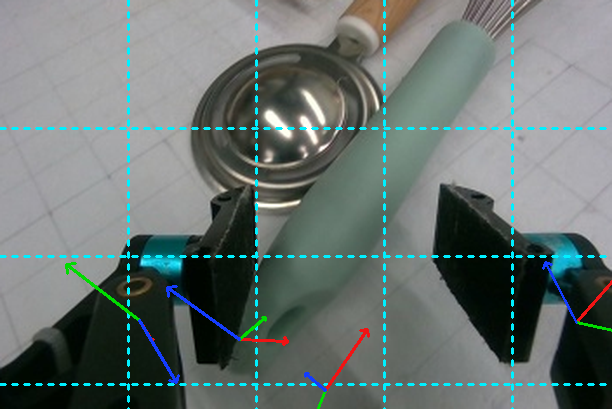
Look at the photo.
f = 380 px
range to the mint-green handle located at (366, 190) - 11 centimetres
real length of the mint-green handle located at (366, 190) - 14 centimetres
